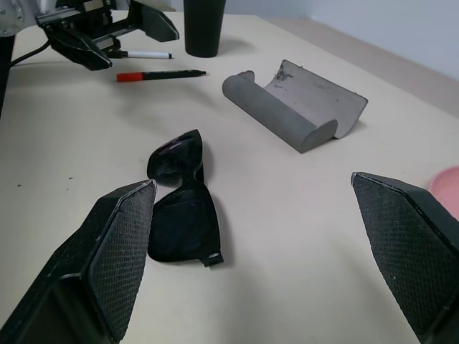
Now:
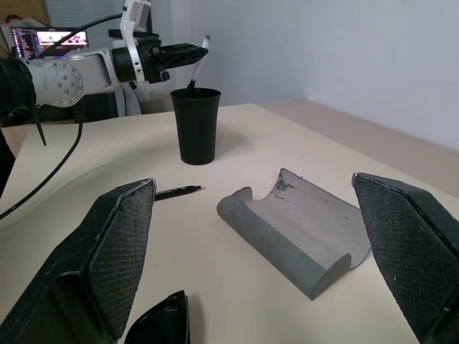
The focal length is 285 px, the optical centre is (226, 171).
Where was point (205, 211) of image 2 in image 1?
[210, 90]
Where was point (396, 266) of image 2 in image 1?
on the gripper
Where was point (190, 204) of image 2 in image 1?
[196, 84]
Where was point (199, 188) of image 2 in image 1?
[204, 73]
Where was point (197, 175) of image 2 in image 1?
[201, 64]
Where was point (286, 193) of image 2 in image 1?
[285, 83]
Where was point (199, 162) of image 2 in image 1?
[203, 55]
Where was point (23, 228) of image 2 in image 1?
[40, 87]
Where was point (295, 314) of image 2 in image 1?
[287, 159]
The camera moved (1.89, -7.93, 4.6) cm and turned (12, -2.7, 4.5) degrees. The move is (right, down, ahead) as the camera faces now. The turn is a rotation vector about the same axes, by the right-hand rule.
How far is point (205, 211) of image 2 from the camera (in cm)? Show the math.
In image 1: (210, 90)
Lens distortion: small
With the camera's turn undone = (210, 90) rotated by (-12, 2.7, -4.5) degrees = (220, 153)
Shift in y = 153 - 211 = -58 px
Pixels from centre = 153 - 171 = -18 px
Depth = (focal length * move down - pixels from centre * move ahead) / shift = (285 * (-7.93) - (-18) * 4.6) / (-58) = (-2260.05 - (-82.8)) / (-58) = -2177.25 / (-58) = 37.5 cm
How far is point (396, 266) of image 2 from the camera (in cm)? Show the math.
In image 1: it moves with the camera, so can't triangulate
Estimated depth ≈ 7.5 cm
